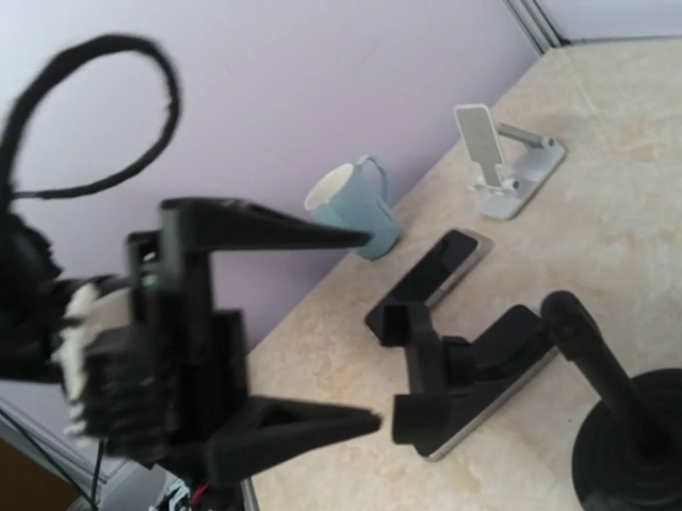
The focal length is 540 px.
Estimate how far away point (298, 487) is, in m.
0.495
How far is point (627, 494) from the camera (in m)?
0.271
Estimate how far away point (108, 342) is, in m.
0.155
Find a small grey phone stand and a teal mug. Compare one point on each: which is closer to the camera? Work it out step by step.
Small grey phone stand: pixel (505, 186), depth ≈ 55.3 cm
Teal mug: pixel (342, 201), depth ≈ 64.2 cm
Comparison: 55.3 < 64.2
Closer to the camera: small grey phone stand
